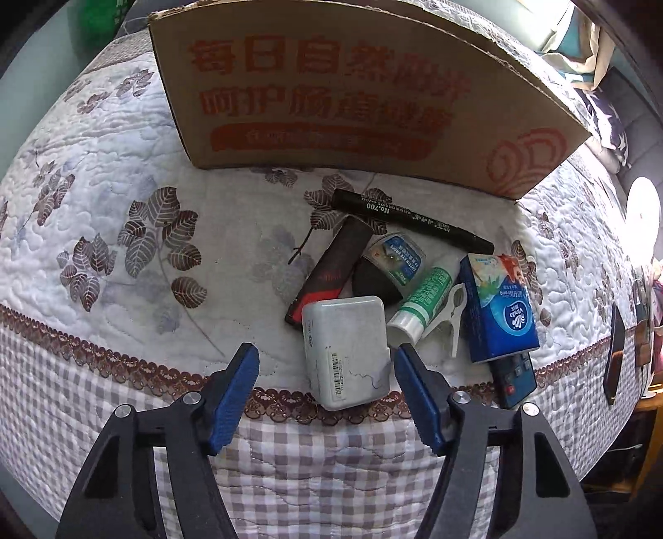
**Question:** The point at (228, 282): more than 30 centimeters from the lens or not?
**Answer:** No

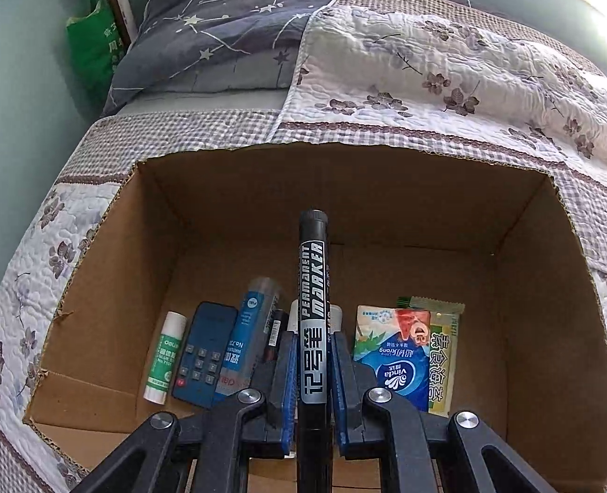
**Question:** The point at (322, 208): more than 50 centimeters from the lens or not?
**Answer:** No

